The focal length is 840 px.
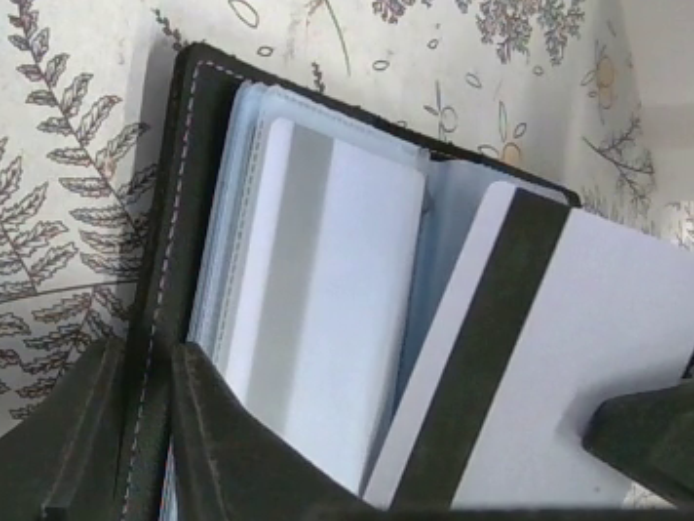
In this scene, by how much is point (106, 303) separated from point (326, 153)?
0.179 feet

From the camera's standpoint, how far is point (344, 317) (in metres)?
0.180

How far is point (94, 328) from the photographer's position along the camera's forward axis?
0.145 meters

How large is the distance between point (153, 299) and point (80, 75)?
42mm

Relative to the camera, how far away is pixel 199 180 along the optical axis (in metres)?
0.153

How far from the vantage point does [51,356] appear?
138 millimetres

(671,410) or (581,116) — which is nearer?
(671,410)

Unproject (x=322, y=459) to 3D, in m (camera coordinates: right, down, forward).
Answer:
(-0.006, 0.042, 0.180)

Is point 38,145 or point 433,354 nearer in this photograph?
point 38,145

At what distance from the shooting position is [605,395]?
0.203 m

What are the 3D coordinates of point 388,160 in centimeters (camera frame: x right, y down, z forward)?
(0.8, -2.2, 18.8)

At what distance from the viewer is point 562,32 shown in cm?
26.4

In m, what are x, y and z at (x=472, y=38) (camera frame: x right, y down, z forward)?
(0.031, -0.058, 0.228)

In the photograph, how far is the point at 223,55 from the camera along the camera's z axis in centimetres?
15.6

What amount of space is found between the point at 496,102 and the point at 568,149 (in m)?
0.041

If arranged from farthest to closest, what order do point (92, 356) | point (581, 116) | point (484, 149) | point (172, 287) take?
point (581, 116) → point (484, 149) → point (172, 287) → point (92, 356)

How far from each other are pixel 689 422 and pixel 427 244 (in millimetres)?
65

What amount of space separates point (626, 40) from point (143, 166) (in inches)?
7.78

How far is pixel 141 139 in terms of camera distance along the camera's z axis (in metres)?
0.150

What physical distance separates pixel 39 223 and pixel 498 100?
143mm

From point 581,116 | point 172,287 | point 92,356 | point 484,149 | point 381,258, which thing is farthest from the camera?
point 581,116

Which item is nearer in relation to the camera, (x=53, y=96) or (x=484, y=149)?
(x=53, y=96)

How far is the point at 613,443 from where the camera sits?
0.197m
